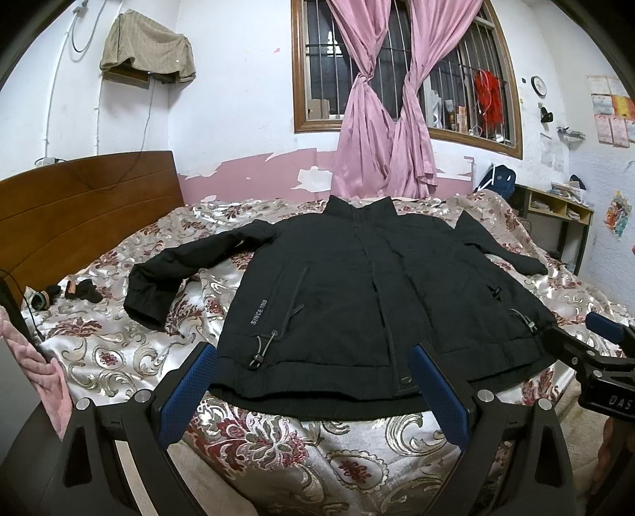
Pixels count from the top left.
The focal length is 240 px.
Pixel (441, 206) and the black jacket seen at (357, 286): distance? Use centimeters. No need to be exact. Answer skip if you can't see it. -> Estimated: 120 centimeters.
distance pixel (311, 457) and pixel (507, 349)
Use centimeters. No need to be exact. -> 27 centimeters
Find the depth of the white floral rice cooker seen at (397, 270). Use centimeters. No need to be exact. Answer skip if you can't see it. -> skip
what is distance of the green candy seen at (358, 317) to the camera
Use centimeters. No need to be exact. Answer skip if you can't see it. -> skip
